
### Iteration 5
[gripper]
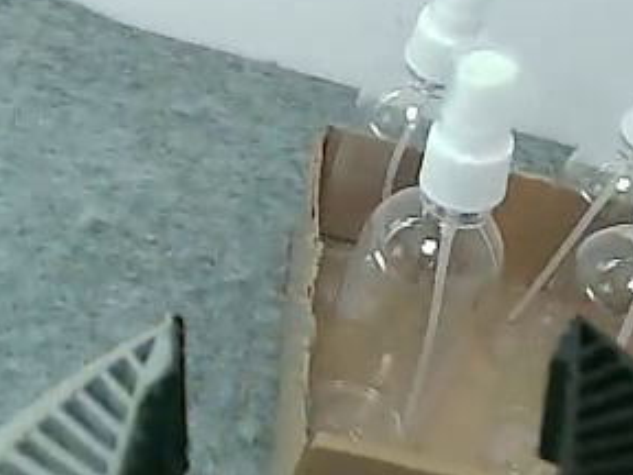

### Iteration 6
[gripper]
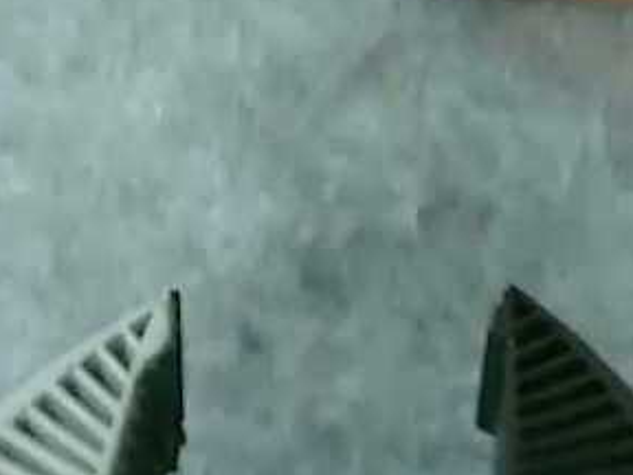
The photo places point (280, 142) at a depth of 0.202 metres.
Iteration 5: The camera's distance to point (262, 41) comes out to 0.532 metres.
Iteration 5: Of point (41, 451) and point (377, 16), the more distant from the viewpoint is point (377, 16).
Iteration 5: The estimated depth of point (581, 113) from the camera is 0.554 metres.
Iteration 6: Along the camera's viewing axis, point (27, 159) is 0.194 metres out.
